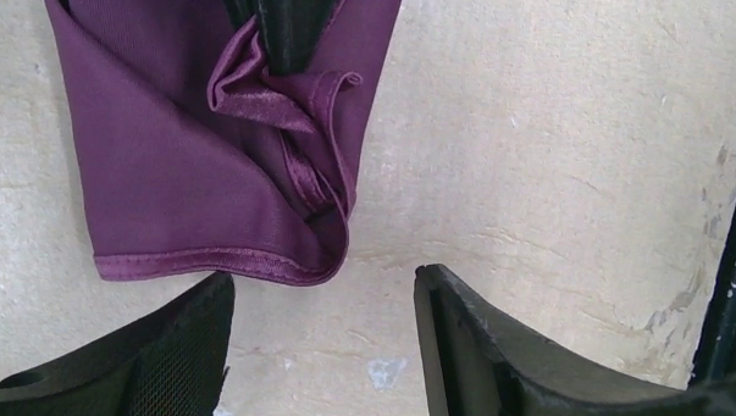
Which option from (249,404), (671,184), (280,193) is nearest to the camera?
(280,193)

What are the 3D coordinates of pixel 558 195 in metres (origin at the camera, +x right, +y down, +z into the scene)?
(0.080, -0.005, 0.222)

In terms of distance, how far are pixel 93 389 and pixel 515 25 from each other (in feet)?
0.59

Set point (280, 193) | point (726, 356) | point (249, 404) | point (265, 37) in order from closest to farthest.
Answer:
point (265, 37)
point (280, 193)
point (249, 404)
point (726, 356)

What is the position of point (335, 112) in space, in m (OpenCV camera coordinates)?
(-0.010, -0.030, 0.163)

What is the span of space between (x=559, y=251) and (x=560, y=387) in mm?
167

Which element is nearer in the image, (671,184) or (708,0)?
(708,0)

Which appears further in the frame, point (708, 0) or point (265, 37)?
point (708, 0)

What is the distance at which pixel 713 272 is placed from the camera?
27.0 cm

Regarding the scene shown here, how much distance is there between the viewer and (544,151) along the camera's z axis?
214 mm

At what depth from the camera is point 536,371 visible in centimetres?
8.2

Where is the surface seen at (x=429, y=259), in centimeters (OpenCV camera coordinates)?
(2.4, 2.0, 20.9)

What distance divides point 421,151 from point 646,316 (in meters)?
0.15

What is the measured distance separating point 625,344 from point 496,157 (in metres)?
0.13

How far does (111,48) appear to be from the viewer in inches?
5.62

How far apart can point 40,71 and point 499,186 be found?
0.535ft

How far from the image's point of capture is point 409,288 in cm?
20.9

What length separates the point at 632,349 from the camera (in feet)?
0.87

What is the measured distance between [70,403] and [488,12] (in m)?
0.18

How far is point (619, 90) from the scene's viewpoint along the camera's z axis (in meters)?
0.22

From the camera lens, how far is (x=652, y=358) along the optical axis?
272 mm

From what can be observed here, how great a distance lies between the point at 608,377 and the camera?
8.0 centimetres

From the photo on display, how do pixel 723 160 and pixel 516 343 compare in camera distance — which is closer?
pixel 516 343
